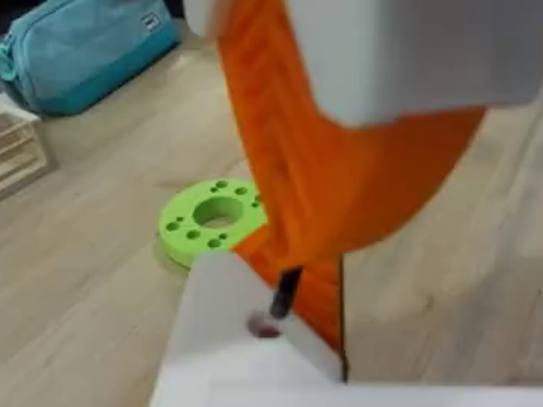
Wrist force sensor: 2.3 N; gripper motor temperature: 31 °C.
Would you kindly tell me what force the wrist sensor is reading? The wrist force sensor is reading 2.3 N.
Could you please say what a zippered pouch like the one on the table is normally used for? Holding pens or other small items.
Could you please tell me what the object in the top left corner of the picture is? It is a blue-teal zippered pouch.
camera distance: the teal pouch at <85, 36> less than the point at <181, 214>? No
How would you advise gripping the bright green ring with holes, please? Grip it gently by its outer edge.
